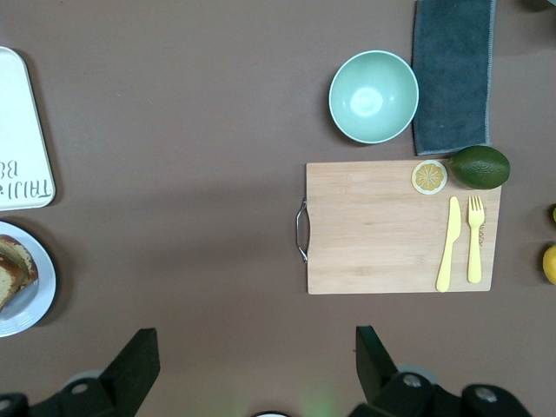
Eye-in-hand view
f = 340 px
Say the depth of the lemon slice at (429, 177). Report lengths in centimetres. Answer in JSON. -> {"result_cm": 55.9}
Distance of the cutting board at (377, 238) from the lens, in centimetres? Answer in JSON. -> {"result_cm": 58.6}
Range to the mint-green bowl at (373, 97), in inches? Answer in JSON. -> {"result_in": 21.2}
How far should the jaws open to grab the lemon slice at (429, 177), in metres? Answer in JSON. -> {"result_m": 0.058}
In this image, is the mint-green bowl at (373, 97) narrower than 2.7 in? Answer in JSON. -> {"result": false}
